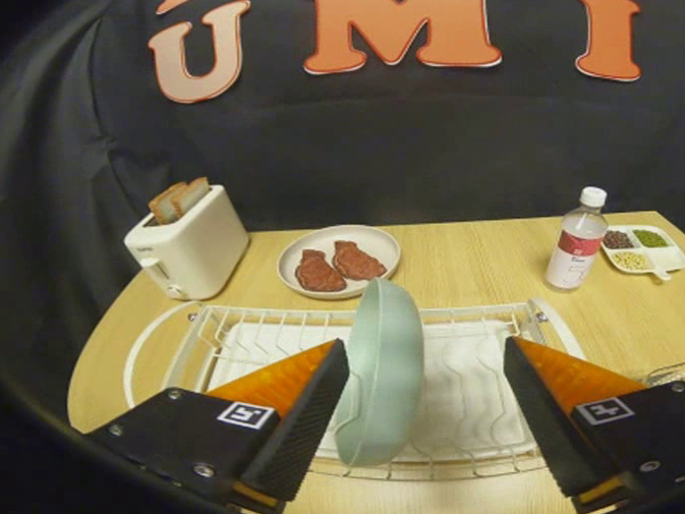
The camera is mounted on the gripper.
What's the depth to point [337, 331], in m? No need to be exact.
about 0.42 m
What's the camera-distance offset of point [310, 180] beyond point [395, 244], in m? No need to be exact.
about 0.15 m
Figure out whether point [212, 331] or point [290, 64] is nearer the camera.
point [212, 331]
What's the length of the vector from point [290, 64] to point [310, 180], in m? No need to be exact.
about 0.29 m
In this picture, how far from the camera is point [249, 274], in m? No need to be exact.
about 0.58 m
